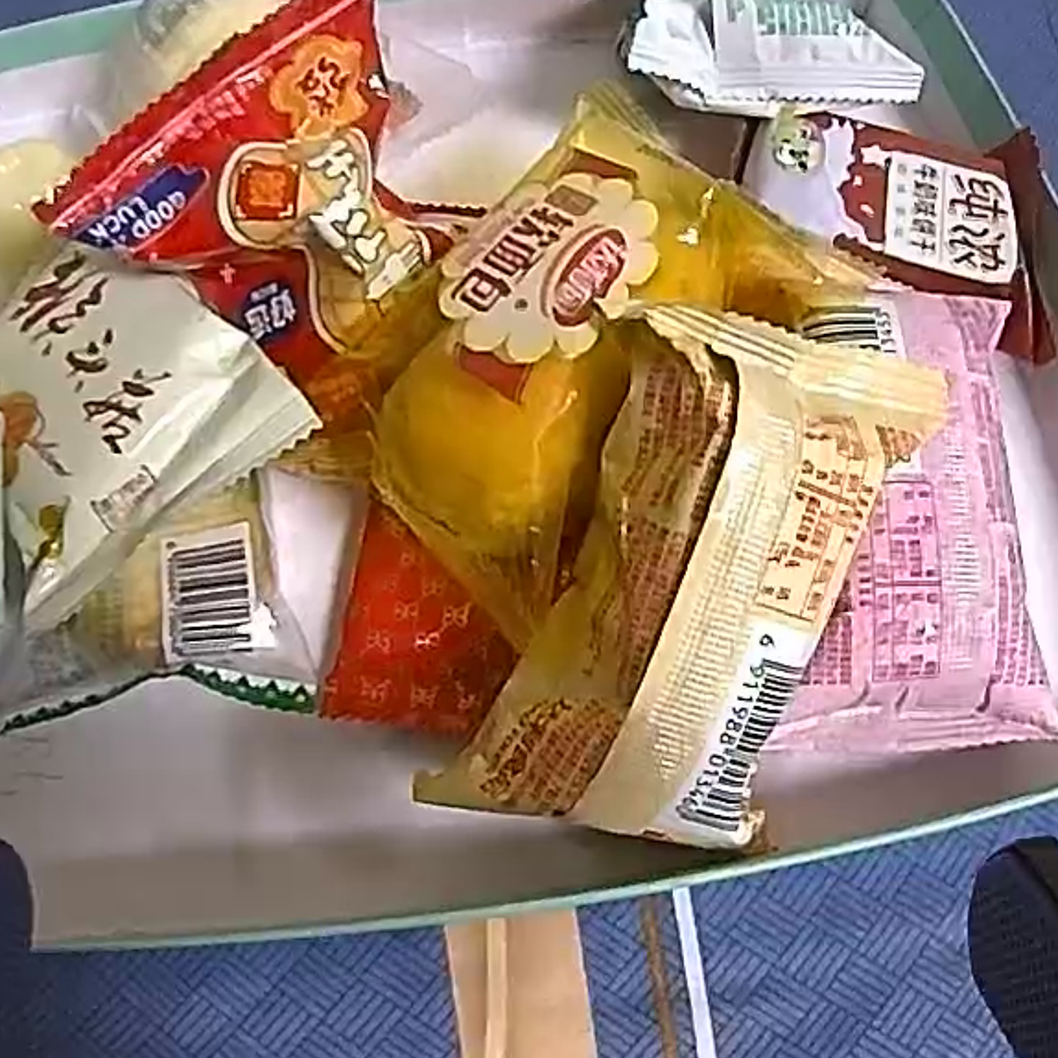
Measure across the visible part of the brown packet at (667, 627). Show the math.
Physical span ~ 8.4 cm
Endpoints: (582, 821), (796, 335)
Span in the image = sqrt((796 - 582)**2 + (821 - 335)**2) = 531 px
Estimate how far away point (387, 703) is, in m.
0.211
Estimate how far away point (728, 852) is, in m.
0.200
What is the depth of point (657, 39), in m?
0.237
